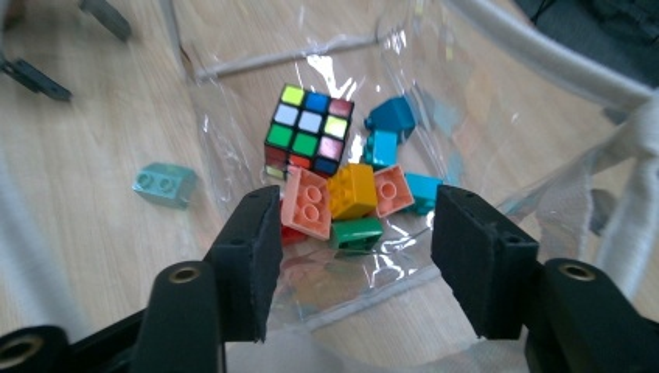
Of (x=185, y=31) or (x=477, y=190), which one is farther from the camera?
(x=185, y=31)

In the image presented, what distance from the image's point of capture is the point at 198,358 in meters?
0.048

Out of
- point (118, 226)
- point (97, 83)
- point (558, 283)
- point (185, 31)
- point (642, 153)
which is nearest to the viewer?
point (558, 283)

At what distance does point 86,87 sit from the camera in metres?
0.299

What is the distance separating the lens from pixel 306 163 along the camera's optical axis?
24.6cm

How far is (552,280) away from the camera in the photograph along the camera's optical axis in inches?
2.54

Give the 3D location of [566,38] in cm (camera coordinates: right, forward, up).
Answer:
(98.2, 138.2, 61.8)

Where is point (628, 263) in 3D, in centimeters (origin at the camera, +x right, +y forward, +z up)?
(7.9, 8.8, -2.0)

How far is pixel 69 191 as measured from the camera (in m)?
0.263

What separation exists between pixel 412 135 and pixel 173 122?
8.60 inches

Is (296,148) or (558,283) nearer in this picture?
(558,283)

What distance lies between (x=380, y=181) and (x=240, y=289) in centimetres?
19.2

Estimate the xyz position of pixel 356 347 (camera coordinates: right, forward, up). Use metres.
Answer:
(0.021, 0.248, -0.117)

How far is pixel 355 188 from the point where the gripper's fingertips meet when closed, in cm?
11.7

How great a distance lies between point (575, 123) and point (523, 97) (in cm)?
6.1

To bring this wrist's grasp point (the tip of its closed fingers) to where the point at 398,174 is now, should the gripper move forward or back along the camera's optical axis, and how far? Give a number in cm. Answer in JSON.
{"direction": "forward", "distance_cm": 14.2}

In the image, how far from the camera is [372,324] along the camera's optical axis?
0.836 ft

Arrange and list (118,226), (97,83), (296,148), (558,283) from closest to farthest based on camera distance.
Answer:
(558,283) → (296,148) → (118,226) → (97,83)

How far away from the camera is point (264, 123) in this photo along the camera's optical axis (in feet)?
1.008

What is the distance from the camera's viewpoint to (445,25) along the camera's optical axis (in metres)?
0.383

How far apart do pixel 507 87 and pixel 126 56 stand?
385 millimetres

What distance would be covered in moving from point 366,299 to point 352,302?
0.45 inches

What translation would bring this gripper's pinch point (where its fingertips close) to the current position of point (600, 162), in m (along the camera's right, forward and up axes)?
(0.084, 0.002, 0.017)

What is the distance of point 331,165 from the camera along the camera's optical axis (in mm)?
241

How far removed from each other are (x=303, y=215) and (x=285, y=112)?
7.6cm

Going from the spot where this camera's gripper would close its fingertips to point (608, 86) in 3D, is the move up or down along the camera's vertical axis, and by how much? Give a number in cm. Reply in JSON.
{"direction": "up", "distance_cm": 3.7}

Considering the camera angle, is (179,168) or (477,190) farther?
(477,190)
